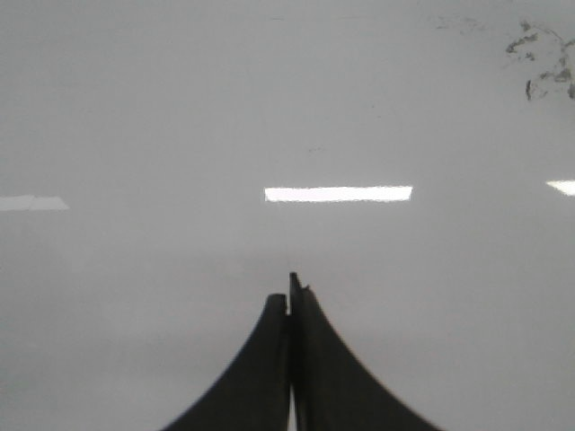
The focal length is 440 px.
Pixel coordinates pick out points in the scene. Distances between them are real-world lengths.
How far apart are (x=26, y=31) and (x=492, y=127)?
354 millimetres

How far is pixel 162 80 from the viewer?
33.2 cm

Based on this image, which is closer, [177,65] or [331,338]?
[331,338]

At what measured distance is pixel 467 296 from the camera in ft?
1.016

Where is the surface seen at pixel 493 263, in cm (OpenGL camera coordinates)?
(14.5, -4.1, -30.9)

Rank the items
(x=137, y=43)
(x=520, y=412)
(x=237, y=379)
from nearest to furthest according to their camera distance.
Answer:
(x=237, y=379) → (x=520, y=412) → (x=137, y=43)

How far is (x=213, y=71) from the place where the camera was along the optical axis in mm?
330

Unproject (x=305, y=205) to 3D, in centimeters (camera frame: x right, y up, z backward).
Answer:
(1.5, 0.0, -31.8)

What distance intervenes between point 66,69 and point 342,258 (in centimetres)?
25.0

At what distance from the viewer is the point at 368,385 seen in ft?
0.240

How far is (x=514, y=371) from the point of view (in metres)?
0.305

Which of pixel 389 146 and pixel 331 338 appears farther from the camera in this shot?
pixel 389 146

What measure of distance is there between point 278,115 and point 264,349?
257 mm

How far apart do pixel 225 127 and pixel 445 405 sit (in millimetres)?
247

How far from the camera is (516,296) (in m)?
0.308

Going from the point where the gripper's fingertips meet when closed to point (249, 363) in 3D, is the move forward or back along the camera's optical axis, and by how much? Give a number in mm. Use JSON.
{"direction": "back", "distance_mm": 36}

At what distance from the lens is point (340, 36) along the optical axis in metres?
0.331

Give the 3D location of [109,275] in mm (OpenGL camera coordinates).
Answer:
(-129, -51, -327)

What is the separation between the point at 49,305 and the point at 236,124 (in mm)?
192

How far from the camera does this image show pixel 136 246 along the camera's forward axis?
327 mm

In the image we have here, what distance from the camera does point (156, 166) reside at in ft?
1.075

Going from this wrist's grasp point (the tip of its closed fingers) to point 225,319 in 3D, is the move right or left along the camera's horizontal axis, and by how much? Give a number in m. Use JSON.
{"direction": "left", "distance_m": 0.046}

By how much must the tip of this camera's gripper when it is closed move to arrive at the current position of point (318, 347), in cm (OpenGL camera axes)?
(0.3, 0.5, 3.2)

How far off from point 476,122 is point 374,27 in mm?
103

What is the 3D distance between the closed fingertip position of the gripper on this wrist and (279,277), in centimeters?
20.1

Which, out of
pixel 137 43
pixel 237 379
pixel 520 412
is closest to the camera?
pixel 237 379
